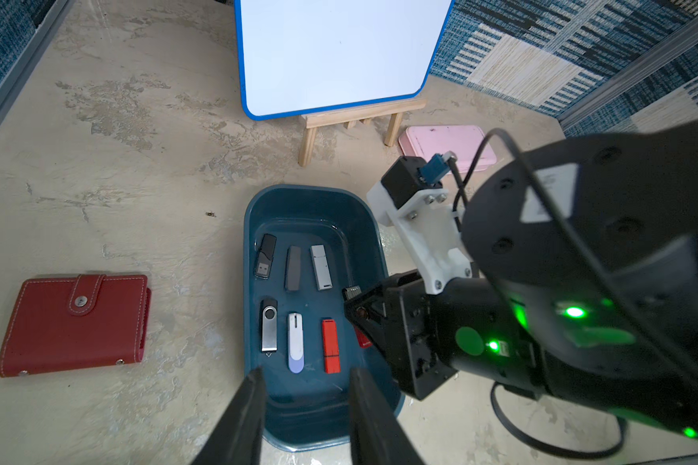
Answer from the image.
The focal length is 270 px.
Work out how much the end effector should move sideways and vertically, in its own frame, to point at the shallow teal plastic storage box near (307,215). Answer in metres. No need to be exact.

Left by 0.01 m and down by 0.06 m.

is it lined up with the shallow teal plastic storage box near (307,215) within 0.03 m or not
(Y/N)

N.

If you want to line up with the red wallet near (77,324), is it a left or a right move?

Left.

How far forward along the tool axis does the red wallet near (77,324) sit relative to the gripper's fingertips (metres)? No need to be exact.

0.12 m.

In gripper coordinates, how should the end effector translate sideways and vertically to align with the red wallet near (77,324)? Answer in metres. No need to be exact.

Left by 0.21 m and down by 0.09 m.

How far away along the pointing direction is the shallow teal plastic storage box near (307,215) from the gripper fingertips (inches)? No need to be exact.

11 in.

